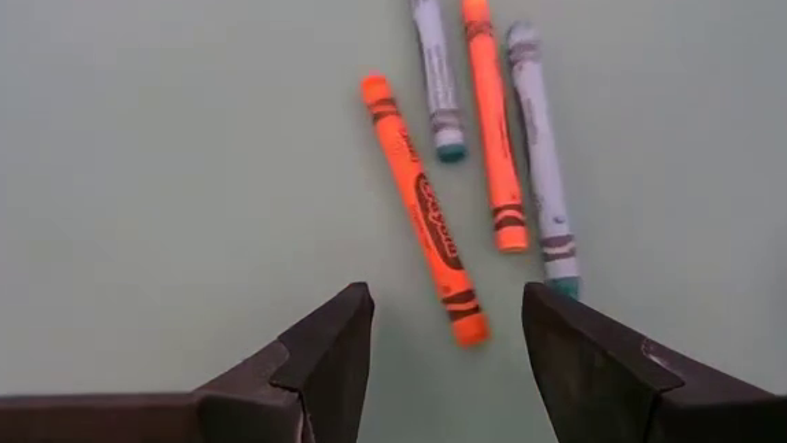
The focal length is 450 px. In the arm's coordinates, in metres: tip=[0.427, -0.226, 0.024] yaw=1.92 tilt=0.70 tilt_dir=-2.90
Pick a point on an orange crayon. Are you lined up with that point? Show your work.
Orange crayon: pixel (422, 206)
Going straight down, the gripper lands at: (441, 312)
Error right in the picture ≈ -0.005 m
Error up in the picture ≈ 0.028 m
Picture right, in the arm's axes = (cos(yaw), sin(yaw)) = (cos(1.92), sin(1.92)) = (-0.342, 0.940)
Picture up, in the arm's axes = (-sin(yaw), cos(yaw)) = (-0.940, -0.342)
Move = error right * picture right + error up * picture up = -0.005 * (-0.342, 0.940) + 0.028 * (-0.940, -0.342) = (-0.025, -0.014) m
New position = tip + move = (0.427, -0.226) + (-0.025, -0.014) = (0.402, -0.240) m
Distance to move = sqrt((-0.025)^2 + (-0.014)^2) = 0.029 m
Lined up (within 0.02 m)? 0.029 >= 0.02, so no
